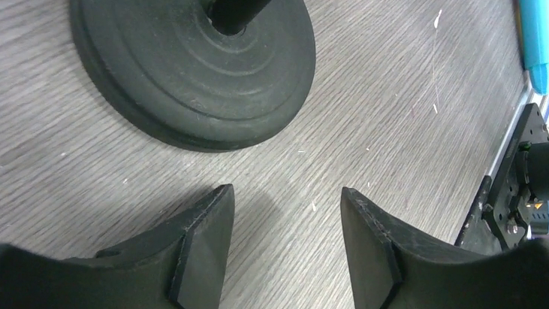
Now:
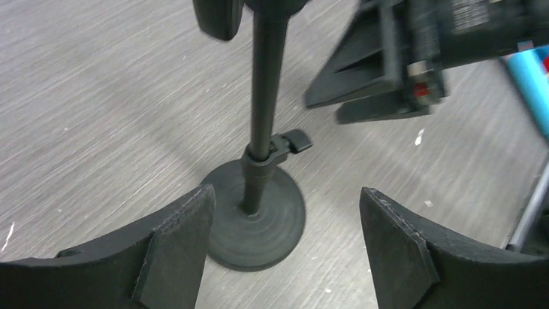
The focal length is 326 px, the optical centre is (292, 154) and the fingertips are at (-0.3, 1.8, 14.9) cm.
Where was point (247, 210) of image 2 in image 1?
[223, 24]
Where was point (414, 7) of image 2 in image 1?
out of view
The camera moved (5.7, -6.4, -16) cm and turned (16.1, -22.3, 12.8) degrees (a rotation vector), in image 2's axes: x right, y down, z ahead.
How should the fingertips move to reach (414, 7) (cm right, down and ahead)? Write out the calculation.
In image 1: out of view, so can't triangulate
Depth ≈ 22.2 cm
Right of the camera = (x − centre x) × depth / focal length = (414 − 292) × 22.2 / 326 = 8.3 cm
Down from the camera = (y − centre y) × depth / focal length = (7 − 154) × 22.2 / 326 = -10.0 cm
Offset = (right, down, depth) − fingertips = (8.3, -10.0, 22.2) − (-0.3, 1.8, 14.9) = (8.6, -11.8, 7.3) cm
If I closed now, would that point be between the fingertips? no
